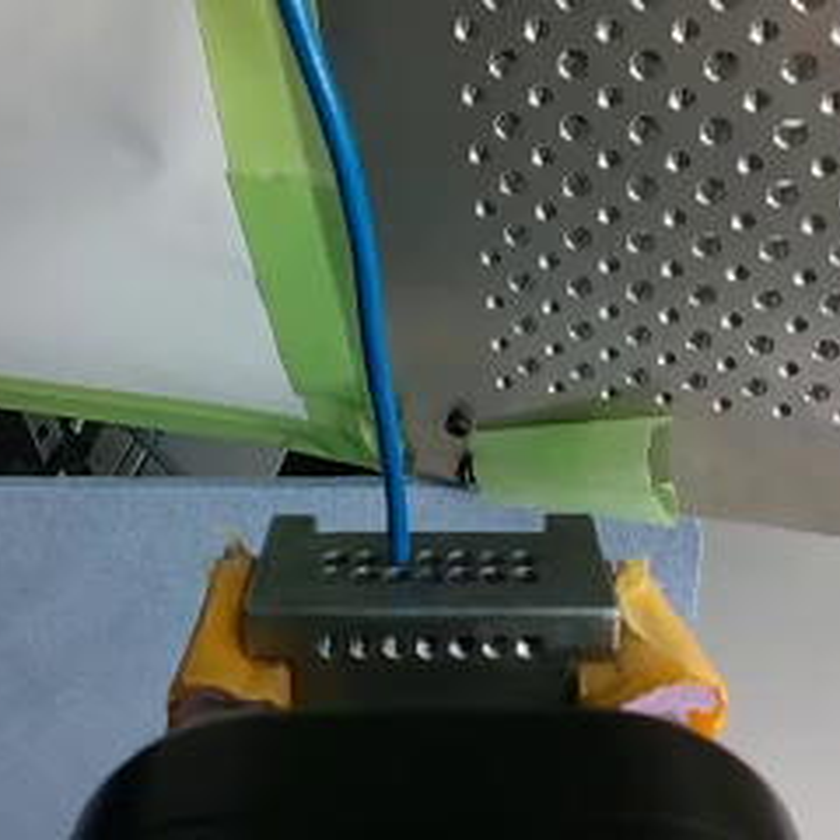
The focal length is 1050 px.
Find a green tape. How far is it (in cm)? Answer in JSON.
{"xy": [589, 463], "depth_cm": 40.8}
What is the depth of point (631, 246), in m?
0.34
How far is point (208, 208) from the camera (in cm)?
38.0
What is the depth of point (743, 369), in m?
0.36
